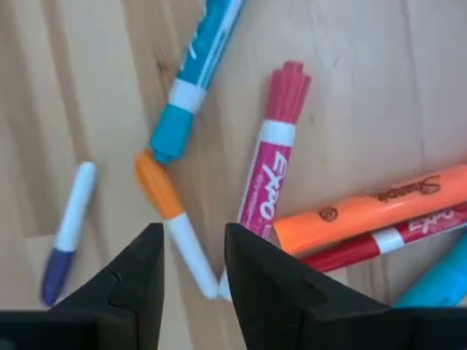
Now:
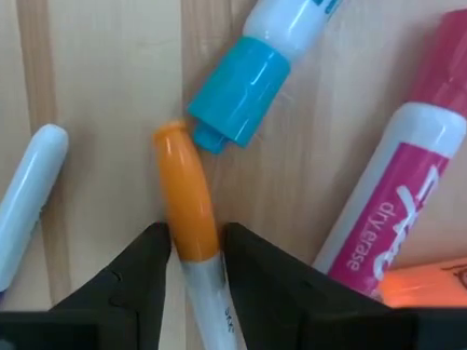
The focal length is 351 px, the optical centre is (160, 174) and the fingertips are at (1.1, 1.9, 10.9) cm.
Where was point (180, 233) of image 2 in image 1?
[158, 207]
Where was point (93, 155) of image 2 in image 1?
[108, 174]
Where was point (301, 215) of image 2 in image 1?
[229, 188]
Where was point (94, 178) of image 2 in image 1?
[111, 185]
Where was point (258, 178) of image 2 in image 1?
[199, 171]
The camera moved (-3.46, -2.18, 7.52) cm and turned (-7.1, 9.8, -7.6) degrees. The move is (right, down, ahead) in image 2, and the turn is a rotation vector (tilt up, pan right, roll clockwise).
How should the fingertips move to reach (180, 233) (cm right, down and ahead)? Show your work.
Match in image 1: (158, 207)
Lens distortion: small
Without the rotation = (158, 207) rotated by (7.1, -9.8, 7.6) degrees = (96, 159)
Shift in x = 96 - 180 = -84 px
Pixels from centre = 96 - 160 = -64 px
Depth = (focal length * move right - pixels from centre * move ahead) / shift = (351 * (-3.46) - (-64) * 7.52) / (-84) = (-1214.46 - (-481.28)) / (-84) = -733.18 / (-84) = 8.7 cm
Right of the camera = (x - centre x) * depth / focal length = (180 - 160) * 8.7 / 351 = 0.5 cm
Down from the camera = (y - centre y) * depth / focal length = (233 - 174) * 8.7 / 351 = 1.5 cm
From the fingertips = (right, down, depth) - fingertips = (0.5, 1.5, 8.7) - (1.1, 1.9, 10.9) = (-0.6, -0.4, -2.2) cm
Between the fingers? maybe
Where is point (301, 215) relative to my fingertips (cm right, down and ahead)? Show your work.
Match in image 1: (229, 188)
Lens distortion: small
Without the rotation = (229, 188) rotated by (7.1, -9.8, 7.6) degrees = (169, 150)
Shift in x = 169 - 301 = -132 px
Pixels from centre = 169 - 160 = 9 px
Depth = (focal length * move right - pixels from centre * move ahead) / shift = (351 * (-3.46) - 9 * 7.52) / (-132) = (-1214.46 - 67.68) / (-132) = -1282.14 / (-132) = 9.7 cm
Right of the camera = (x - centre x) * depth / focal length = (301 - 160) * 9.7 / 351 = 3.9 cm
Down from the camera = (y - centre y) * depth / focal length = (215 - 174) * 9.7 / 351 = 1.1 cm
From the fingertips = (right, down, depth) - fingertips = (3.9, 1.1, 9.7) - (1.1, 1.9, 10.9) = (2.8, -0.8, -1.2) cm
Between the fingers? maybe
